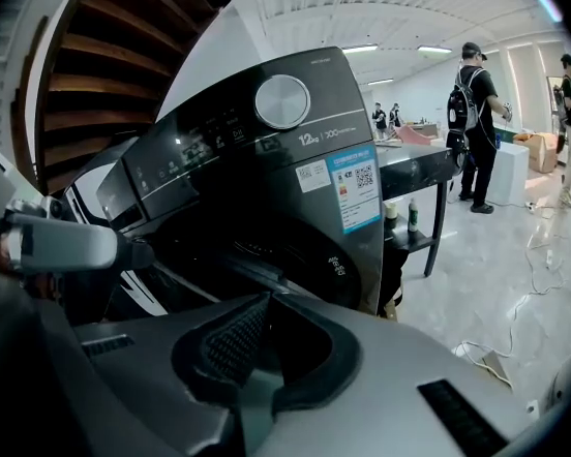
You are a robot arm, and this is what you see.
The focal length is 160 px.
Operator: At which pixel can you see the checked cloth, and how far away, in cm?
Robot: not in this picture
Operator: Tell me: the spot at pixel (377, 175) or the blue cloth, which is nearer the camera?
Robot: no blue cloth visible
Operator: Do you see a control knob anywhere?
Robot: yep
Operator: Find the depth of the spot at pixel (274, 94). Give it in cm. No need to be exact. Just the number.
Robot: 14
